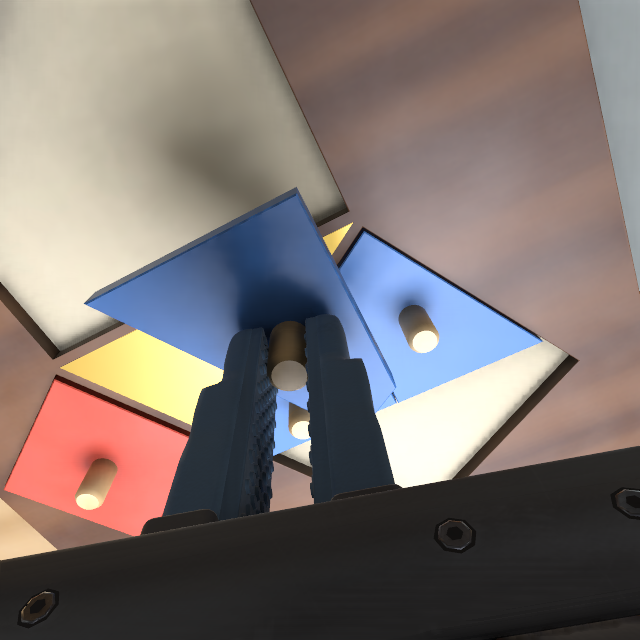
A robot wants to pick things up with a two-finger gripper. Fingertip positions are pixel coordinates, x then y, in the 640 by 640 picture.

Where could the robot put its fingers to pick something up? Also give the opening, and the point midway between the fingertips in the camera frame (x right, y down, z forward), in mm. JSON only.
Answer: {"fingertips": [[44, 455], [157, 488]], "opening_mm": 56, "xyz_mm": [-109, 76, 241]}

